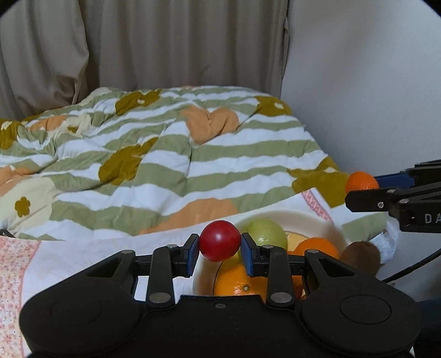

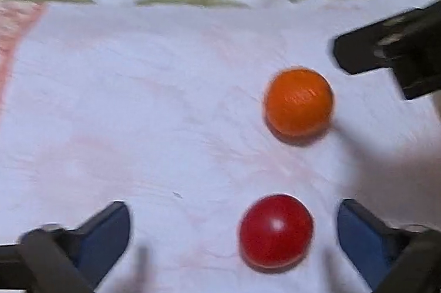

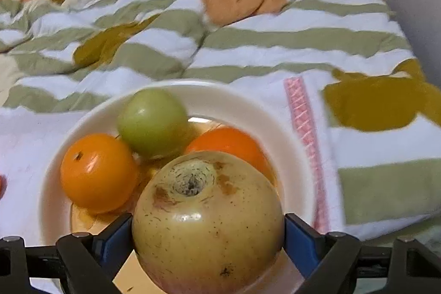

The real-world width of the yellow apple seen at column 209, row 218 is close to 6.0 cm.
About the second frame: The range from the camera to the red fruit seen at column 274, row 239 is 17.7 cm.
